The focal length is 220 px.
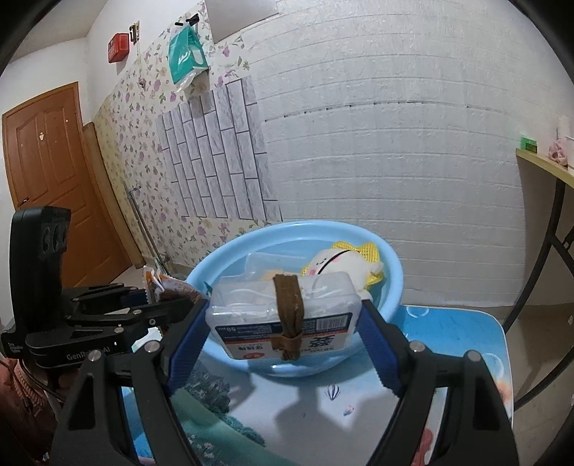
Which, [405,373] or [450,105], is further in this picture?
[450,105]

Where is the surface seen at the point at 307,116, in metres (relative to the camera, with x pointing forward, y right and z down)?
(0.627, 0.075, -0.404)

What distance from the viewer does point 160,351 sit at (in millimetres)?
67

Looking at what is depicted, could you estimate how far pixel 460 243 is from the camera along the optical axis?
0.593 metres

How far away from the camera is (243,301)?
107 mm

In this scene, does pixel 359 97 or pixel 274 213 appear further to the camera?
pixel 274 213

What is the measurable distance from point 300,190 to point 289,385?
0.677m

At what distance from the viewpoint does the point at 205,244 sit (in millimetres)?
1219

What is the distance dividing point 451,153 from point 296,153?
0.517 meters

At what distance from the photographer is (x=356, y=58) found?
0.456 meters

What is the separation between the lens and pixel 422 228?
2.121 feet

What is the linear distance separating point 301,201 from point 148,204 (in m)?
1.122

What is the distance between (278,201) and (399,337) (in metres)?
0.805

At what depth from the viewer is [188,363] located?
0.075 meters

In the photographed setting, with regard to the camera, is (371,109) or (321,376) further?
(371,109)

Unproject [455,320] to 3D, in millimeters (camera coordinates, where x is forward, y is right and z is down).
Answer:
(219, 231, 107)

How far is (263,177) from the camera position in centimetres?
82.5

